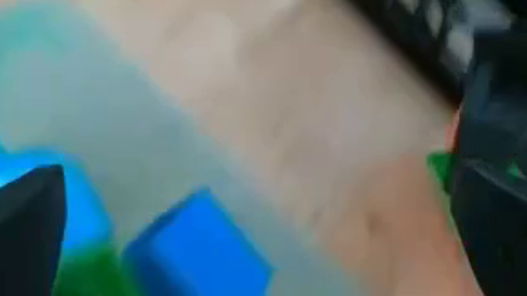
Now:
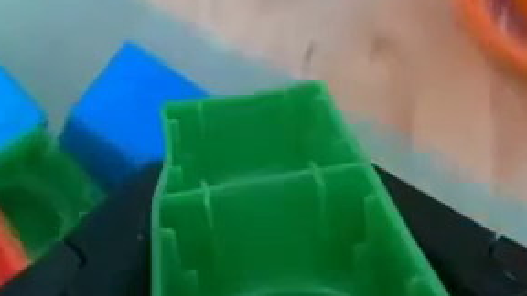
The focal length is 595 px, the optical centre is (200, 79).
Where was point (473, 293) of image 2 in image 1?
on the gripper
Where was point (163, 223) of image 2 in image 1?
on the gripper
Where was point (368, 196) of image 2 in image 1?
on the gripper
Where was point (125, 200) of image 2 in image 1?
on the gripper
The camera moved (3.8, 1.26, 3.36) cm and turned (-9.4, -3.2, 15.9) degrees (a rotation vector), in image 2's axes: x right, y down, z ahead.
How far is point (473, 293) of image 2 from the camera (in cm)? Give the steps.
In image 1: it moves with the camera, so can't triangulate
Estimated depth: about 6.2 cm
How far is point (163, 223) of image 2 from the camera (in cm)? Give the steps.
In image 1: it moves with the camera, so can't triangulate
Estimated depth: about 8.0 cm
